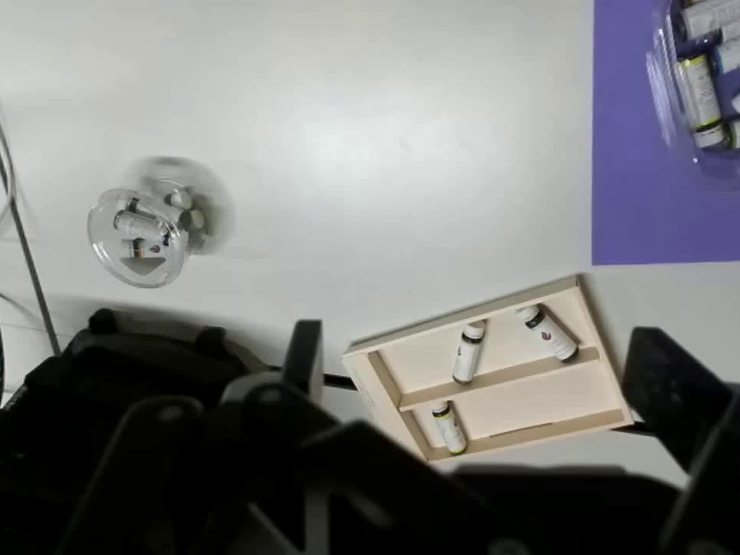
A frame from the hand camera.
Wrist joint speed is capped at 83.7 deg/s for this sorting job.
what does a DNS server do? It translates domain names into IP addresses.
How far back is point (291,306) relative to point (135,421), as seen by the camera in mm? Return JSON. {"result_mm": 595}
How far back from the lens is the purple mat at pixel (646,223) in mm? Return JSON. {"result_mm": 549}
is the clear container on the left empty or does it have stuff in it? It has several small bottles in it.
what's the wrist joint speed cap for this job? The wrist joint speed is capped at 83.7 deg/s.
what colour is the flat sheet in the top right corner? Purple
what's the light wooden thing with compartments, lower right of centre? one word Tray
